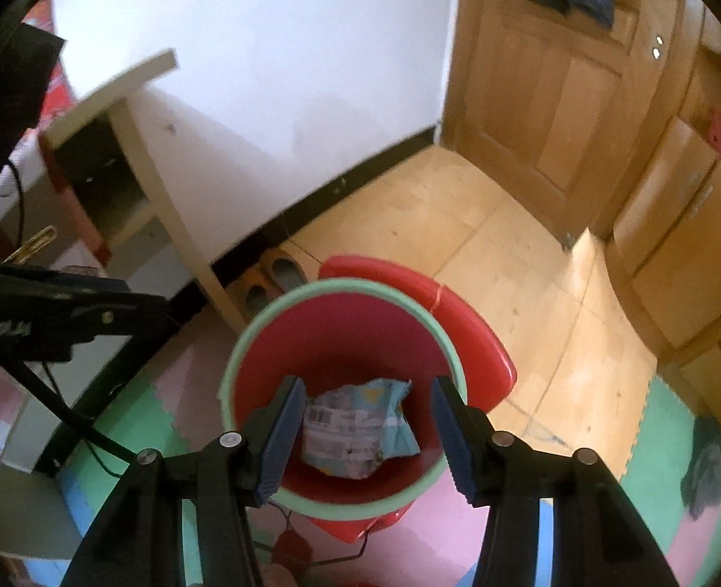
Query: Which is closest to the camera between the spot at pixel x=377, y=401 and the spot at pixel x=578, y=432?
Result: The spot at pixel x=377, y=401
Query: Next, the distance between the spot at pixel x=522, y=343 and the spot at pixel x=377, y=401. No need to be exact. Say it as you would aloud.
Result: Six hundred thirty-one millimetres
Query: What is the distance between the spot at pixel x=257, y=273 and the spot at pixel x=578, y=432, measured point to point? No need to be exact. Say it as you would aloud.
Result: One thousand one hundred eighteen millimetres
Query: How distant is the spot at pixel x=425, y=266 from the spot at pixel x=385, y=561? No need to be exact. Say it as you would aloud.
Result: Eight hundred eighty-five millimetres
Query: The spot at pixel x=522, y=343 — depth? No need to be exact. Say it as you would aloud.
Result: Eight hundred fourteen millimetres
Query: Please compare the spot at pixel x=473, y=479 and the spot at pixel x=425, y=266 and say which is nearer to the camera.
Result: The spot at pixel x=473, y=479
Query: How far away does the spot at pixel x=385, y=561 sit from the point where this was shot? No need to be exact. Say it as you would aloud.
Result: Five hundred three millimetres
